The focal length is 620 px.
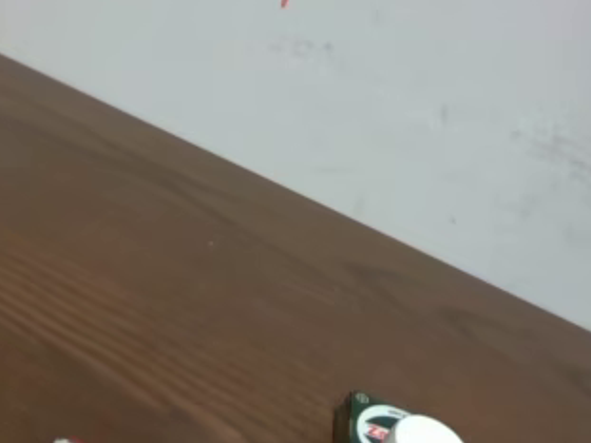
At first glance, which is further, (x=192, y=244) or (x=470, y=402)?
(x=192, y=244)

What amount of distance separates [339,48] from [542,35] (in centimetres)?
17.2

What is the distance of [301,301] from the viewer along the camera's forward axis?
466 mm

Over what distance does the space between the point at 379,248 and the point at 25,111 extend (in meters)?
0.36

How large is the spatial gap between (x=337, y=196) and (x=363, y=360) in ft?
0.76

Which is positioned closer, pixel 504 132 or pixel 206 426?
pixel 206 426

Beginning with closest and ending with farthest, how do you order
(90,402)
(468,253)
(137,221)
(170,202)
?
(90,402) < (137,221) < (170,202) < (468,253)

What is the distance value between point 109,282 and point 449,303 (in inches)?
11.82

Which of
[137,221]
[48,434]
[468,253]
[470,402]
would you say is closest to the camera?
[48,434]

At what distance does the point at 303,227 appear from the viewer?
1.884 ft

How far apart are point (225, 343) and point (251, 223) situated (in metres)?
0.17

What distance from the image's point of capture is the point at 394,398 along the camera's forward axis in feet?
1.33

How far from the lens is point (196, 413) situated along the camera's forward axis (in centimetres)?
33.0

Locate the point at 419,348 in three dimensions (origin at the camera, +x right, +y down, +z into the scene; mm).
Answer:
(94, 97, 466)

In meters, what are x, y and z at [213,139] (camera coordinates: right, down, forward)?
(-0.084, -0.083, 0.640)

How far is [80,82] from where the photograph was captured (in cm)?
65.9

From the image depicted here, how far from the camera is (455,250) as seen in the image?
0.61 metres

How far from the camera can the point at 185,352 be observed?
0.37 m

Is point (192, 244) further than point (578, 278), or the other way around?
point (578, 278)

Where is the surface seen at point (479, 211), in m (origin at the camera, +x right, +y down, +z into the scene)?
(0.174, -0.008, 0.592)

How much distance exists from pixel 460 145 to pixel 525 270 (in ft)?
0.46

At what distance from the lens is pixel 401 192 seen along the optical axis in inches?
23.86

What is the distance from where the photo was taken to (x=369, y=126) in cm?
59.2
